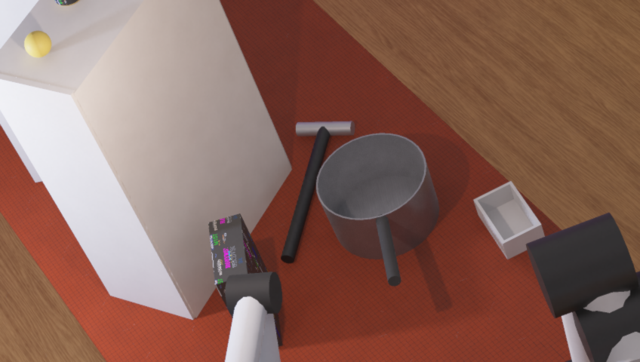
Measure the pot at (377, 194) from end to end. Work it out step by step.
Real size ≈ 22.9 cm
Endpoints: (329, 155), (428, 235)
Apparent size = √((428 - 329)² + (235 - 155)²) = 127 px
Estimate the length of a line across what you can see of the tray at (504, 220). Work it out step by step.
Real size ≈ 8.4 cm
Endpoints: (489, 231), (528, 206)
Apparent size = √((528 - 489)² + (231 - 206)²) = 46 px
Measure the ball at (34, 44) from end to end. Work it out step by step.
Real size ≈ 4.1 cm
Endpoints: (24, 44), (50, 44)
Apparent size = 50 - 24 = 26 px
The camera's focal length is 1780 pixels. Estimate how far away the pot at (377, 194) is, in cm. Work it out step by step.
Depth = focal length · real size / apparent size = 1780 · 22.9 / 127 = 321.0 cm
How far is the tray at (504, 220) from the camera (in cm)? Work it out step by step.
Depth = focal length · real size / apparent size = 1780 · 8.4 / 46 = 325.0 cm
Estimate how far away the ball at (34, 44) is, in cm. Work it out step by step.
Depth = focal length · real size / apparent size = 1780 · 4.1 / 26 = 280.7 cm
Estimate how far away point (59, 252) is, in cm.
338.0
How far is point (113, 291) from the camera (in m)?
3.250
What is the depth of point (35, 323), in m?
4.531
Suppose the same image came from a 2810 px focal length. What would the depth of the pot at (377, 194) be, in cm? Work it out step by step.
Depth = focal length · real size / apparent size = 2810 · 22.9 / 127 = 506.7 cm
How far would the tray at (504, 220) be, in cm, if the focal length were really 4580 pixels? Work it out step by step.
Depth = focal length · real size / apparent size = 4580 · 8.4 / 46 = 836.3 cm
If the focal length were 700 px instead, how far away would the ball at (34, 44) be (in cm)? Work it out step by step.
Depth = focal length · real size / apparent size = 700 · 4.1 / 26 = 110.4 cm
